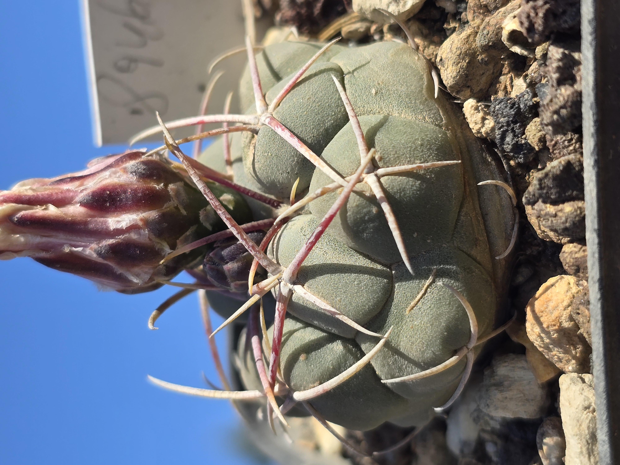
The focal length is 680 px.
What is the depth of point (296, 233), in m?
0.088
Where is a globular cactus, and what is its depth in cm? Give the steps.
Position in the image: (362, 234)
Edge pixels: (334, 45), (387, 420)
Span in the image = sqrt((387 - 334)^2 + (420 - 45)^2) = 379 px
Physical span: about 4.7 cm
Distance = focal length * physical span / span in the image = 680 * 4.7 / 379 = 8.4 cm
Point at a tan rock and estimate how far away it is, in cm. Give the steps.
Position in the image: (558, 325)
Edge pixels: (548, 280), (570, 372)
Span in the image = sqrt((570 - 548)^2 + (372 - 280)^2) = 95 px
Physical span: about 1.1 cm
Distance = focal length * physical span / span in the image = 680 * 1.1 / 95 = 7.9 cm
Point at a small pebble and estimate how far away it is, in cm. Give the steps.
Position in the image: (511, 389)
Edge pixels: (484, 370), (544, 412)
Span in the image = sqrt((544 - 484)^2 + (412 - 370)^2) = 73 px
Physical span: about 1.0 cm
Distance = focal length * physical span / span in the image = 680 * 1.0 / 73 = 9.3 cm
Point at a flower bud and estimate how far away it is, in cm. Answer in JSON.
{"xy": [232, 263], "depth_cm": 9.2}
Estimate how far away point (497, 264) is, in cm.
8.6
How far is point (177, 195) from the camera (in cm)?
9.1
